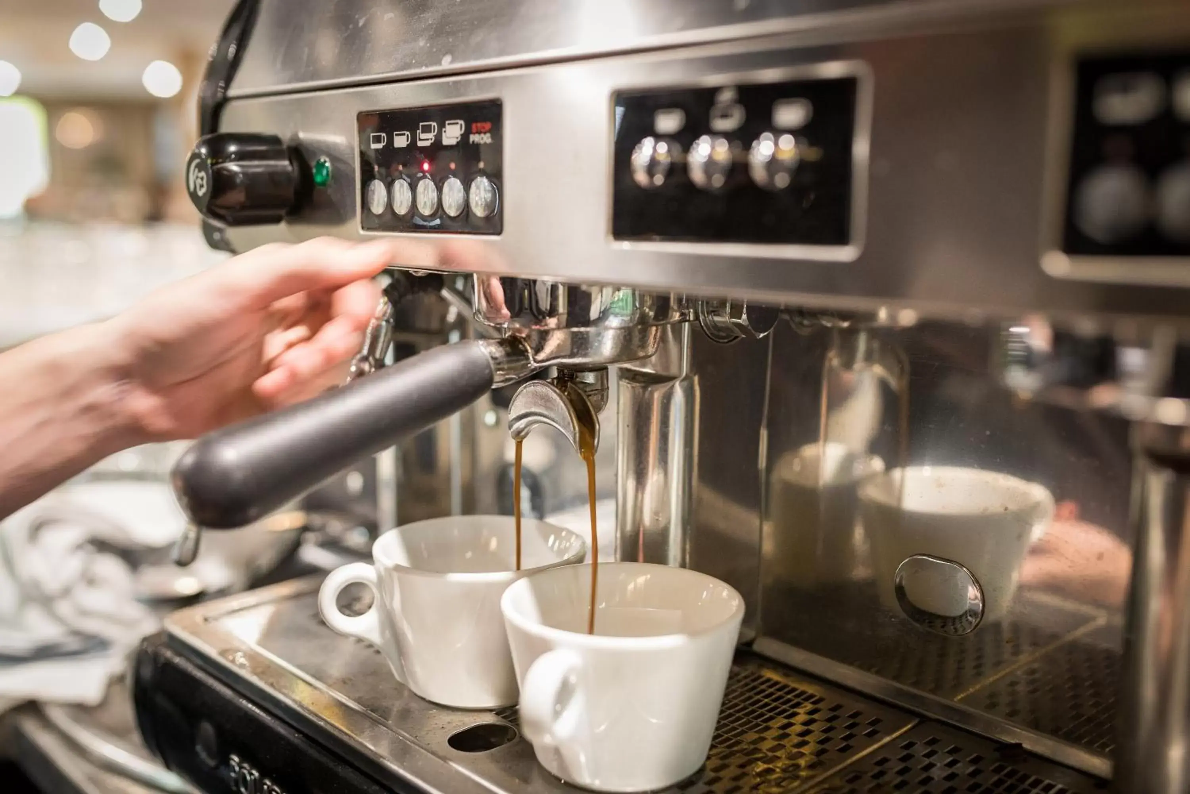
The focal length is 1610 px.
camera depth of the black control panel at 736,162 - 674 millimeters
true length of the black control panel at 736,162 - 100 millimeters
